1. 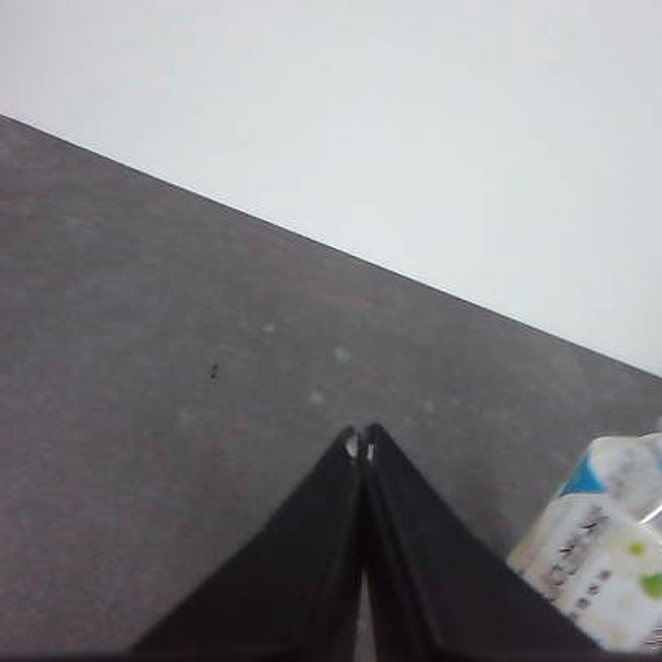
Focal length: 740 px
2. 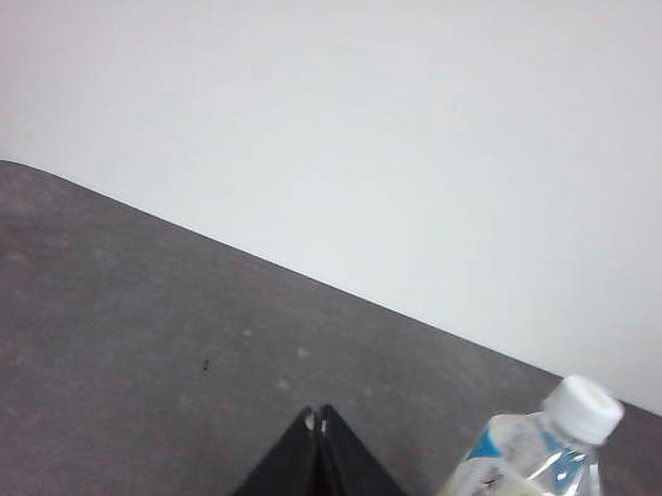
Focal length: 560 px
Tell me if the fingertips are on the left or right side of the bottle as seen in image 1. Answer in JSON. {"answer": "left"}
